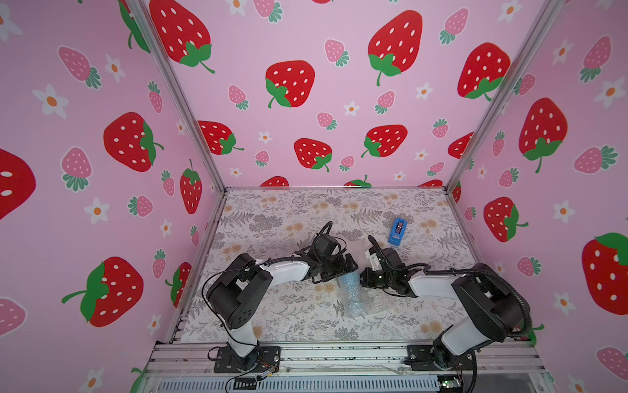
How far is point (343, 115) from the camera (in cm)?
97.7
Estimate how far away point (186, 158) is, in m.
0.987
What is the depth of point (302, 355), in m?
0.775
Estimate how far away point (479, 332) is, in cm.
49.0
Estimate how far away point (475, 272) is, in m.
0.530
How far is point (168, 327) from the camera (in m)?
0.857
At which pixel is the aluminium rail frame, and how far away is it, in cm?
(315, 358), 77.0 cm
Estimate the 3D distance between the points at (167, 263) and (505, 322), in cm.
96.8
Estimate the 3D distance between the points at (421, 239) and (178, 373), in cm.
100.1
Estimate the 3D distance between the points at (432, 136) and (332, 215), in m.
0.567
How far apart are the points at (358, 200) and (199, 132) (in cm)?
77.4
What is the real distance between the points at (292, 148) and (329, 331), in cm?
77.0
